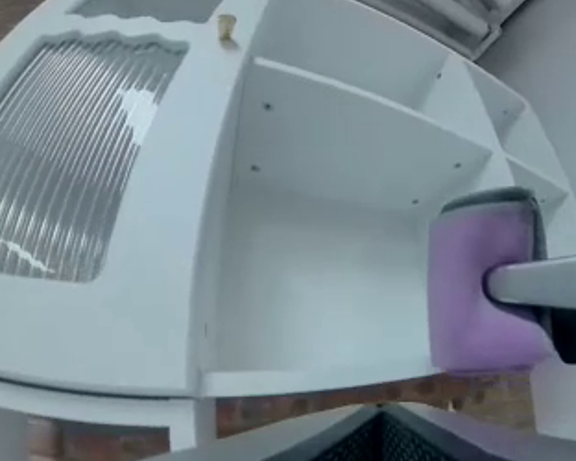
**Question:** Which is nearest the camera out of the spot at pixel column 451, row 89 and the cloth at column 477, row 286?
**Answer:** cloth at column 477, row 286

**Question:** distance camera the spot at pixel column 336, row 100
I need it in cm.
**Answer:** 34.4

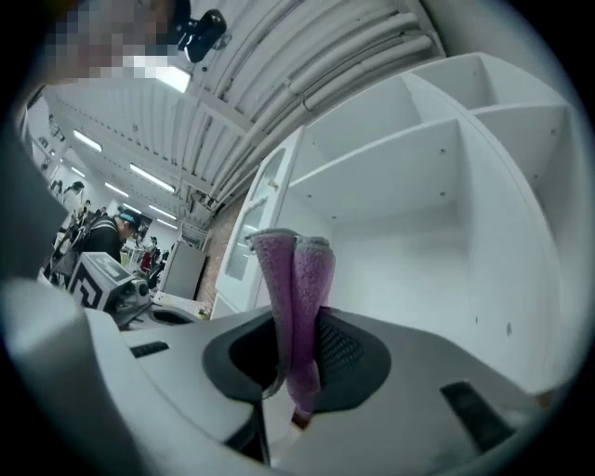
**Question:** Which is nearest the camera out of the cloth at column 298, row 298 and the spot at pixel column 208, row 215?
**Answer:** cloth at column 298, row 298

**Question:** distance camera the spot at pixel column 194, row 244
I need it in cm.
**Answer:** 323.6

